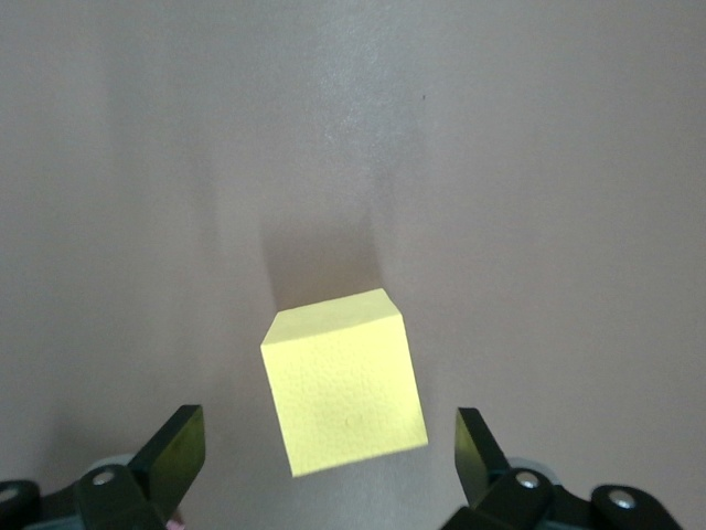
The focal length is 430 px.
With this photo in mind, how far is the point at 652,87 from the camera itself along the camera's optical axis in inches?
9.33

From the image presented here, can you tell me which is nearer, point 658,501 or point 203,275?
point 658,501

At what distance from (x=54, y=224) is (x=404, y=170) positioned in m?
0.187

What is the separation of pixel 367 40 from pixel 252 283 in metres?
0.143

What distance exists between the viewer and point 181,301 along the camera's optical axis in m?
0.232

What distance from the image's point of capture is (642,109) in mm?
238

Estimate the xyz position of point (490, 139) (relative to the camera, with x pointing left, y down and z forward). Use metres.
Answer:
(-0.073, -0.071, 0.234)

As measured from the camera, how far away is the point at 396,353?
0.181 meters

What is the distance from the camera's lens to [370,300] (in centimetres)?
21.5

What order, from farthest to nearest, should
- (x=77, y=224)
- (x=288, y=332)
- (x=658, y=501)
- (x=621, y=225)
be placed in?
1. (x=621, y=225)
2. (x=77, y=224)
3. (x=288, y=332)
4. (x=658, y=501)

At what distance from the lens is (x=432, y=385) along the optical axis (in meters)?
0.249

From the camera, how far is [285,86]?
223mm

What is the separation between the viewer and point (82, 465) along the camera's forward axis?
0.785ft

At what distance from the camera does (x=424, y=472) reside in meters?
0.256

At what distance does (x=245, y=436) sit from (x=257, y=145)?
0.163 metres

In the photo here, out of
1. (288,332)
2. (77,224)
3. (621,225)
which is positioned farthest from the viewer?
(621,225)

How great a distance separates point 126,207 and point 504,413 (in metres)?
0.243

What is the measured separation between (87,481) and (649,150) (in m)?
0.294

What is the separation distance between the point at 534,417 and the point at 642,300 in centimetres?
9.5

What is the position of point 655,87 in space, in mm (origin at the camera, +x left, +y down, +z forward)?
(-167, -102, 237)

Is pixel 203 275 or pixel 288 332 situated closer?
pixel 288 332

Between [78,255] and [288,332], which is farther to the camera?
[78,255]

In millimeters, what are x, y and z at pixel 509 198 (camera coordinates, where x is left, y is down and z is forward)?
(-85, -40, 239)
